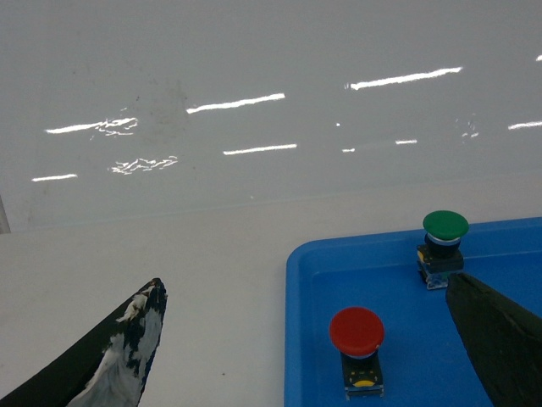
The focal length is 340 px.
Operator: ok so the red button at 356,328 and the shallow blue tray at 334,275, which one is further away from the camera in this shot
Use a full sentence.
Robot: Of the red button at 356,328 and the shallow blue tray at 334,275, the one sitting further away is the shallow blue tray.
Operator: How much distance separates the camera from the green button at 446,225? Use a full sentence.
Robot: The image puts the green button at 446,225 at a depth of 0.308 m.
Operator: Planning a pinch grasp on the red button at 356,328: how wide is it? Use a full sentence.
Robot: For the red button at 356,328, the width is 0.037 m.
